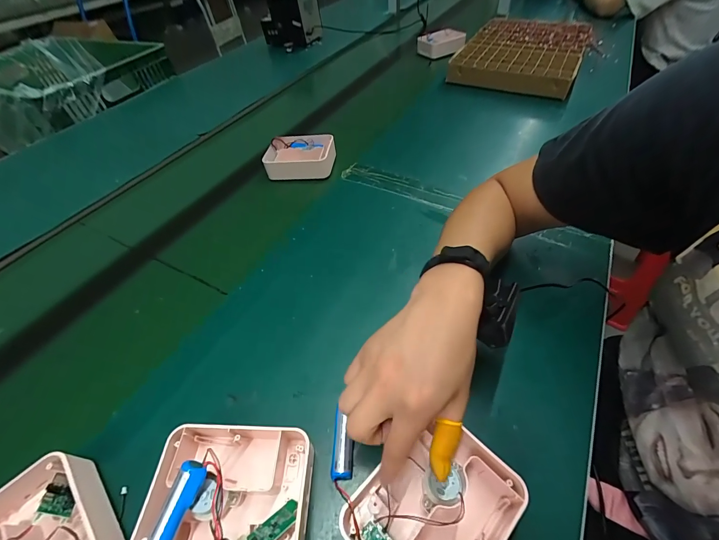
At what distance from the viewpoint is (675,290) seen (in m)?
0.258

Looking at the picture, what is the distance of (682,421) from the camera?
0.891 ft

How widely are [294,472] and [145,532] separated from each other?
118mm

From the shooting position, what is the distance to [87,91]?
0.911 meters

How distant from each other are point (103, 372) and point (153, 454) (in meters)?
0.157

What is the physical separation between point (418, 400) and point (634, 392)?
0.824 feet

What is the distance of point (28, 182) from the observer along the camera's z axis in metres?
0.596

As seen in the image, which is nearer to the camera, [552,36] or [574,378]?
[574,378]

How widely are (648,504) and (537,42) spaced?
989 millimetres

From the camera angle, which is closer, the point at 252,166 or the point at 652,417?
the point at 652,417

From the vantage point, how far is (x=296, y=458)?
12.00 inches

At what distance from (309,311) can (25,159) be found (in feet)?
2.042

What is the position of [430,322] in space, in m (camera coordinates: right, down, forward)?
(0.057, 0.042, 0.254)

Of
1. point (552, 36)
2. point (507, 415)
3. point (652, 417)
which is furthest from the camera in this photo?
point (552, 36)

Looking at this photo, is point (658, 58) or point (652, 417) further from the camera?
point (658, 58)

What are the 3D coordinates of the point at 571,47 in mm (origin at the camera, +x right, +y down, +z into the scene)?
(526, -549, 798)

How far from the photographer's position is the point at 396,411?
232 mm

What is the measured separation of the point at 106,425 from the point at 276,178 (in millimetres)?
455

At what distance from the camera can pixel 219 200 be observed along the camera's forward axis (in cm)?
58.6

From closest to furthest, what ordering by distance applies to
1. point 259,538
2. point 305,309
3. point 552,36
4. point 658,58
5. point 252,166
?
point 259,538 < point 305,309 < point 252,166 < point 552,36 < point 658,58

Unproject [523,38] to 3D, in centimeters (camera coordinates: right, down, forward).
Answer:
(44.1, -62.0, 86.6)

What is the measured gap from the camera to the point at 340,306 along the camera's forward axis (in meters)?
0.422

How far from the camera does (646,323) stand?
331 millimetres
